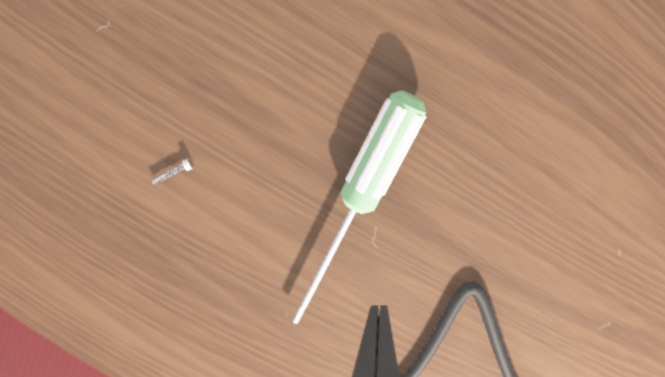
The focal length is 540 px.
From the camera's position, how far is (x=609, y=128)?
229 mm

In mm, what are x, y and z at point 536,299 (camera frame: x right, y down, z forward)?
(105, 59, 263)

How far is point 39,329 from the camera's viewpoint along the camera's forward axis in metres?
0.279

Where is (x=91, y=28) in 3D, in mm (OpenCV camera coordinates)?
(-109, -69, 218)

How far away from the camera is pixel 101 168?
0.242 metres

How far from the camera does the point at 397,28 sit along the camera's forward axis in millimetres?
216

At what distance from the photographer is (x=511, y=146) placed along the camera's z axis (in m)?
0.233

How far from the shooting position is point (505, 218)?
0.246m

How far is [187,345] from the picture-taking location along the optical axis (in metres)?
0.277

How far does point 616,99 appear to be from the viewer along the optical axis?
224 millimetres
